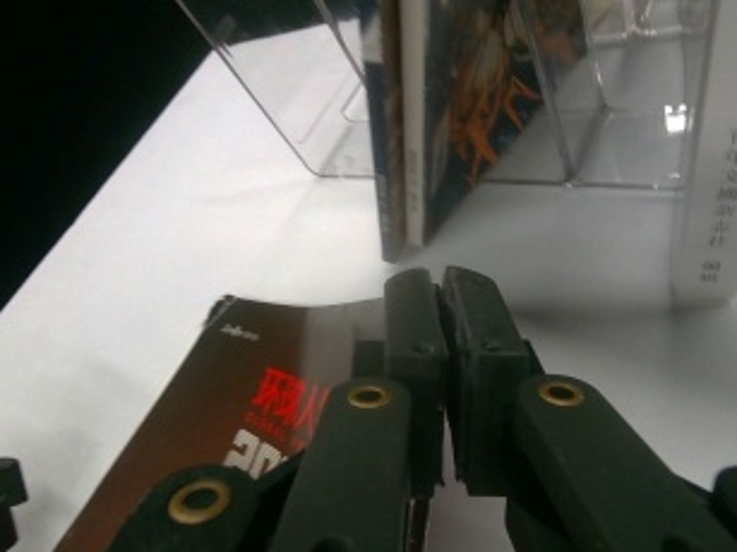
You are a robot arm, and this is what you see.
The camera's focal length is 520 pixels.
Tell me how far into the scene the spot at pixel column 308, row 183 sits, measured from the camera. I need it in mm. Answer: 319 millimeters.
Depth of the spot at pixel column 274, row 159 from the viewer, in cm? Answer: 35.5 centimeters.
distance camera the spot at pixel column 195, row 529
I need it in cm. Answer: 5.0 centimeters.
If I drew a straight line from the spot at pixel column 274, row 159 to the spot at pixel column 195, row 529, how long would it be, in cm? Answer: 32.5 centimeters.
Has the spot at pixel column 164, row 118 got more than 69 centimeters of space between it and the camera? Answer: Nope.
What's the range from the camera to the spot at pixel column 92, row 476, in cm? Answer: 25.9 centimeters.
